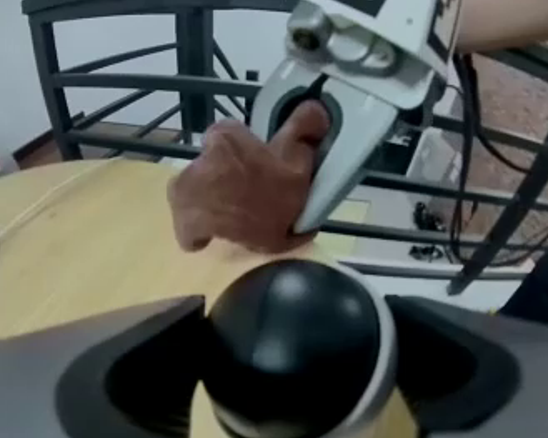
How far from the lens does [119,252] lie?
211 mm

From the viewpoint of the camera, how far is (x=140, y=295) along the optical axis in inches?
7.34

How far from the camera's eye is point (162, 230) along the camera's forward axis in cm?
23.3

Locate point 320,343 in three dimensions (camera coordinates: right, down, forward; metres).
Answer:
(0.016, 0.044, 0.083)

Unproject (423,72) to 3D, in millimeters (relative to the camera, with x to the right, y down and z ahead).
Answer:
(101, -96, 132)

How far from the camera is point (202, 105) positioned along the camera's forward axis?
1.444m

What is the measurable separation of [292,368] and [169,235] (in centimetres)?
18.3

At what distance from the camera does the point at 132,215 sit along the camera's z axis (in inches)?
9.49

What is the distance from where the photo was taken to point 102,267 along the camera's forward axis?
0.648 ft

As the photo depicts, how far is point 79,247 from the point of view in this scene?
0.207 metres

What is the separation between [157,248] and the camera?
218 mm

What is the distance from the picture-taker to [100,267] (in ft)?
0.646

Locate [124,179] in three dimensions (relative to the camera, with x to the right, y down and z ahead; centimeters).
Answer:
(-18.2, -4.4, 27.7)

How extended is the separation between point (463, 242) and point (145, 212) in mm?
972
